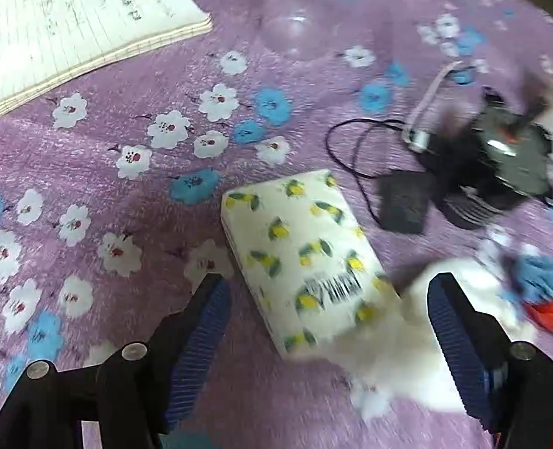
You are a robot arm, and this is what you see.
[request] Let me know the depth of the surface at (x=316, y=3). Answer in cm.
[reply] 25.8 centimeters
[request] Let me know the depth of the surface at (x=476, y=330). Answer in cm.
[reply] 7.9 centimeters
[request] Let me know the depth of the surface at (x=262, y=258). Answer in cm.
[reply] 14.3 centimeters
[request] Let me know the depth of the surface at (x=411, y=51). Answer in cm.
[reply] 25.7 centimeters
